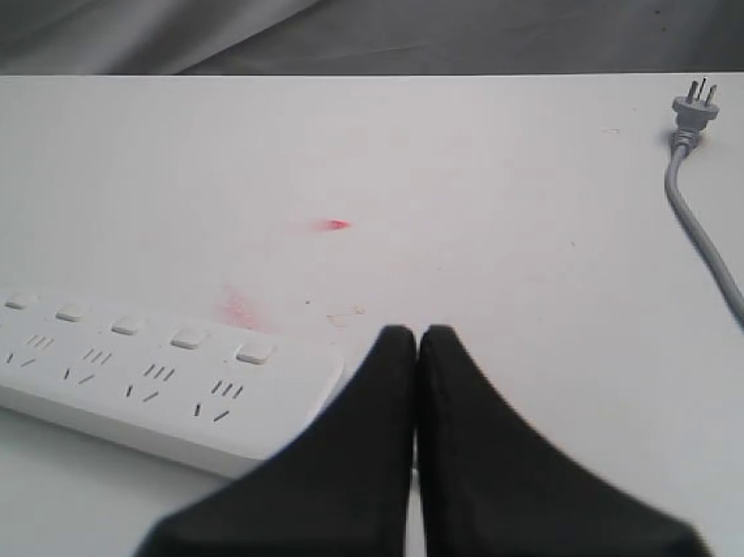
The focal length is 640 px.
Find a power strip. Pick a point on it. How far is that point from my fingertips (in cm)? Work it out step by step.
Where the fingertips would meet: pixel (417, 405), depth ~ 12.0 cm
Power strip: pixel (150, 376), depth ~ 32.9 cm
Forward = object depth - fingertip depth = 32.9 - 12.0 = 20.9 cm
Right of the fingertips ~ -13.2 cm
Down from the fingertips ~ 4.3 cm
Straight-line distance = sqrt(forward**2 + right**2 + down**2) = sqrt(20.9**2 + (-13.2)**2 + 4.3**2) = 25.1 cm
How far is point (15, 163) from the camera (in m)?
0.63
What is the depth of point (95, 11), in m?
1.30
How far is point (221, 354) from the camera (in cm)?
33.6
